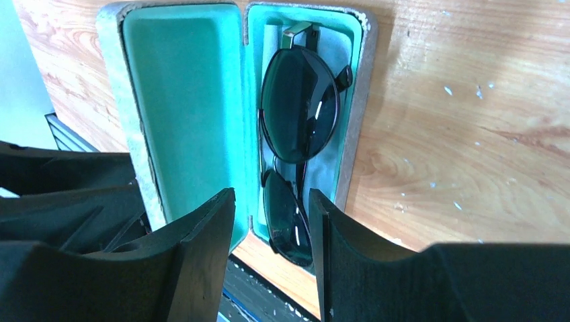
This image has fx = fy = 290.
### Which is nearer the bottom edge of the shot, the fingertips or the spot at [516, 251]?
the spot at [516, 251]

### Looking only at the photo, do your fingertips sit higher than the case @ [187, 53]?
no

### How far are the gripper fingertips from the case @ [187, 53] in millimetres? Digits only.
82

